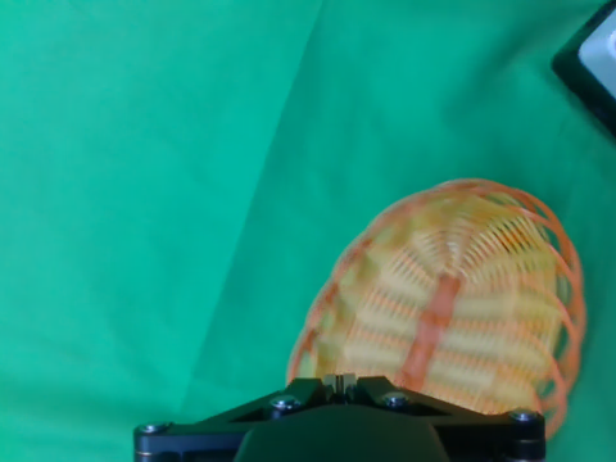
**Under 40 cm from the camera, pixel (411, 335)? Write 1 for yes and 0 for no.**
1

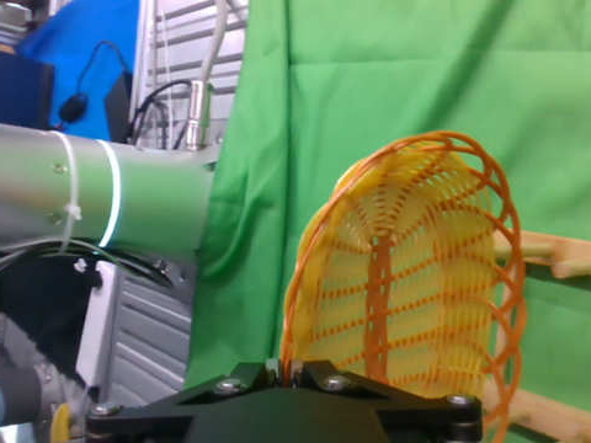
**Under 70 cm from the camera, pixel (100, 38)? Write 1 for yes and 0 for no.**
0

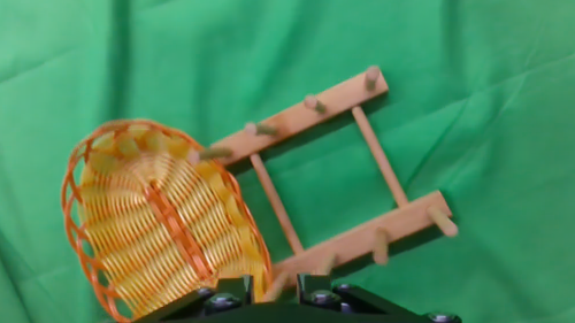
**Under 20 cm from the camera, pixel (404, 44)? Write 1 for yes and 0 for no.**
0

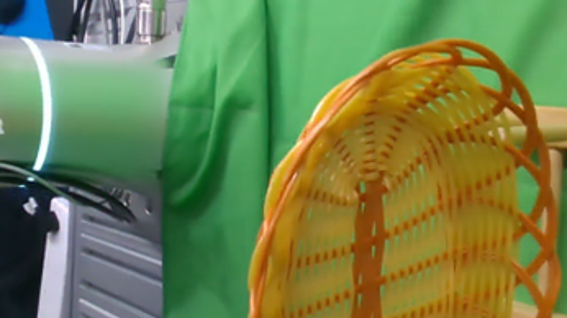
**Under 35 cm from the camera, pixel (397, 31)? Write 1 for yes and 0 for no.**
0

